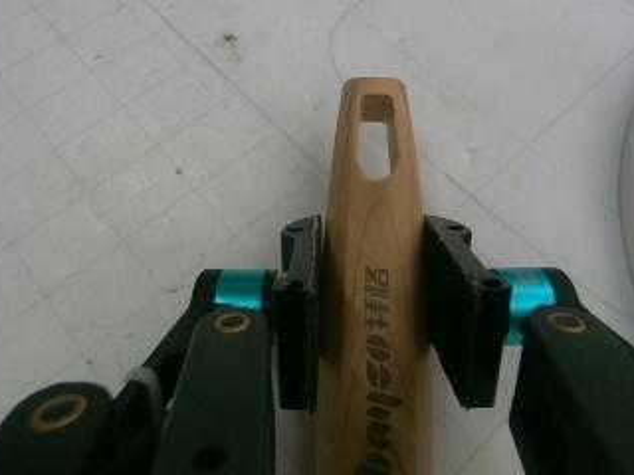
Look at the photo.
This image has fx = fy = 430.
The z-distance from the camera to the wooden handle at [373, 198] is 8 cm.
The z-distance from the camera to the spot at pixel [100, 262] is 11 cm.
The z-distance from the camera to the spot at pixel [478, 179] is 12 cm.
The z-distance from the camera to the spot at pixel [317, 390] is 8 cm.
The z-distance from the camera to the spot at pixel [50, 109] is 13 cm.
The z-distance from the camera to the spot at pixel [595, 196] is 12 cm.
